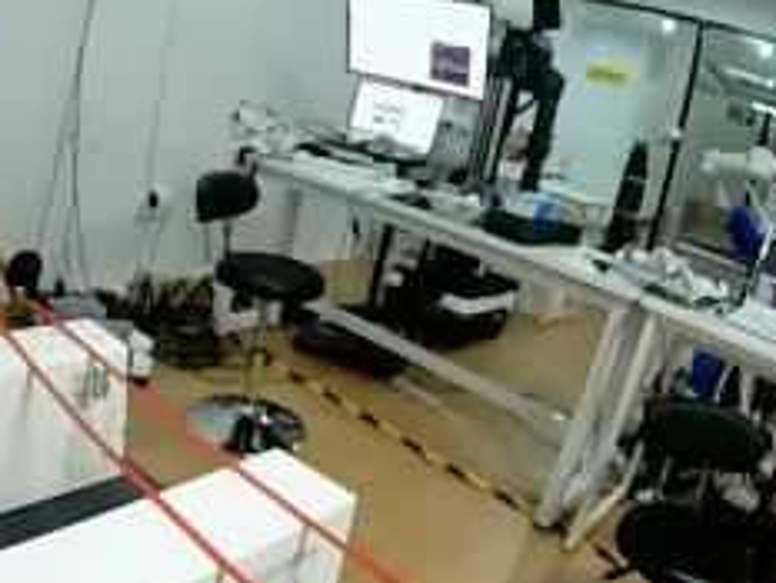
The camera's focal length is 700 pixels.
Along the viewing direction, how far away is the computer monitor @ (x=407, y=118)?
253.6 cm

